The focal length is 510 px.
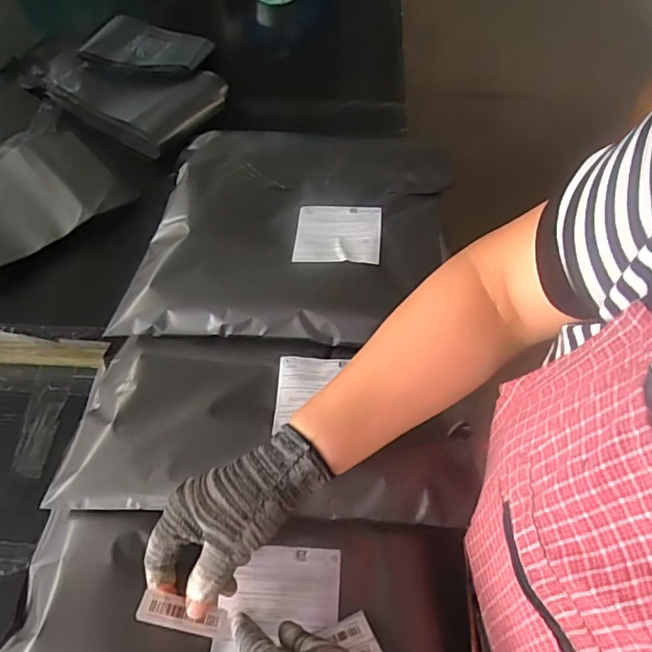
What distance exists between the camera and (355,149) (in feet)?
2.566

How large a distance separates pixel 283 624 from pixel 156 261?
40.4 cm

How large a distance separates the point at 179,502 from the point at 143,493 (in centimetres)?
10.1

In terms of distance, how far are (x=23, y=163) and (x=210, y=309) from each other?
0.490 metres

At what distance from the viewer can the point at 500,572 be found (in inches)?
13.12

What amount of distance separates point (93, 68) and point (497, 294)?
2.807 ft

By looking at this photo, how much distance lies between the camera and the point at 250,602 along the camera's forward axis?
432 millimetres

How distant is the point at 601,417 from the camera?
0.257 m

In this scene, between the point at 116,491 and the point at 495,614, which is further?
the point at 116,491

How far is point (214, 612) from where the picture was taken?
1.280 feet

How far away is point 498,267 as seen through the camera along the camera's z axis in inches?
15.07

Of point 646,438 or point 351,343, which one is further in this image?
point 351,343

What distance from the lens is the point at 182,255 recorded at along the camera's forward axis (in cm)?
58.8

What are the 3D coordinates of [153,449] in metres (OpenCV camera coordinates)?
(-0.159, 0.114, 0.474)

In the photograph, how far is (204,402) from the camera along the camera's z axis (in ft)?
1.678

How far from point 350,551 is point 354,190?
0.438 metres

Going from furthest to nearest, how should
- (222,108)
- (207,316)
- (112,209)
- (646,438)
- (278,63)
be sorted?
(278,63) > (222,108) > (112,209) > (207,316) > (646,438)

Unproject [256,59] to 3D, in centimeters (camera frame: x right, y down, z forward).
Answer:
(-14.2, -54.3, 105.0)

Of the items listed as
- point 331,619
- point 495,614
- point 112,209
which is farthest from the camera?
point 112,209

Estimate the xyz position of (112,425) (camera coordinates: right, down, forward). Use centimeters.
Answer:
(-20.3, 9.5, 48.9)

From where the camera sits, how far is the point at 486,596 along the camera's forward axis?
0.367 m

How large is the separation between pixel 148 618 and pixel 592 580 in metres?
0.292
